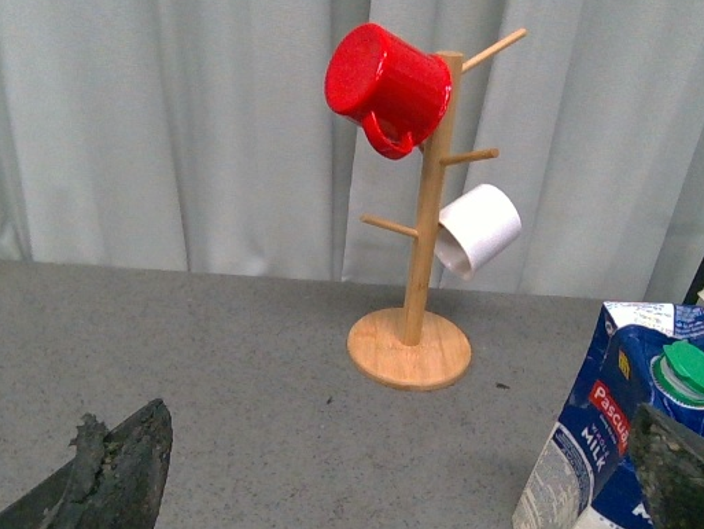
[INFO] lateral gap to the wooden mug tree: Right 0.062 metres.
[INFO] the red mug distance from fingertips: 0.332 metres.
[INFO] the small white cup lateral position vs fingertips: Right 0.117 metres.
